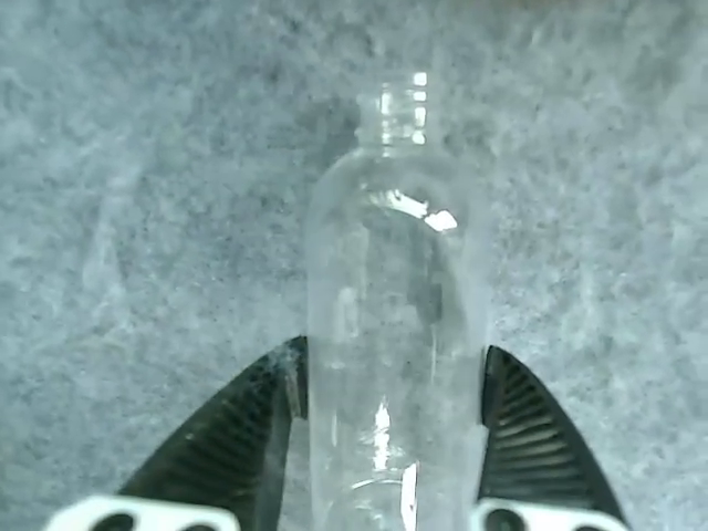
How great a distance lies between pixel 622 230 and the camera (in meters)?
0.13

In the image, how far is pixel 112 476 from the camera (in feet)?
0.48

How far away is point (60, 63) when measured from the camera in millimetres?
118

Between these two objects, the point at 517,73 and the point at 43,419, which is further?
the point at 43,419

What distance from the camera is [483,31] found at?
0.12m

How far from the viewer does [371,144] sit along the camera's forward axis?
0.12 m

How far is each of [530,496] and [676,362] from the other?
0.08m

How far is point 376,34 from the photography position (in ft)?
0.38

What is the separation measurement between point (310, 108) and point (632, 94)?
0.251ft

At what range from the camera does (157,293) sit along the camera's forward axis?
0.13 metres

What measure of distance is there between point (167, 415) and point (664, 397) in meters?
0.14

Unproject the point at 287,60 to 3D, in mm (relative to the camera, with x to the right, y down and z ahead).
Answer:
(-19, -48, 117)

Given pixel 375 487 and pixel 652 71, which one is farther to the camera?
pixel 375 487

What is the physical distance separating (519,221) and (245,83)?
7.5 centimetres

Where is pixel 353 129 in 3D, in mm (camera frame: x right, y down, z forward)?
(-3, -33, 121)

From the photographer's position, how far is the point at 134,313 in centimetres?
13.4

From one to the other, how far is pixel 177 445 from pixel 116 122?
8.0 centimetres

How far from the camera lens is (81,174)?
12.5cm

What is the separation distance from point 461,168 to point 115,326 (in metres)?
0.10

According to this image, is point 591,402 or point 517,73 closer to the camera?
point 517,73

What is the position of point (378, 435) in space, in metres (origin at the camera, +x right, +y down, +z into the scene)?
(0.004, 0.047, 0.137)
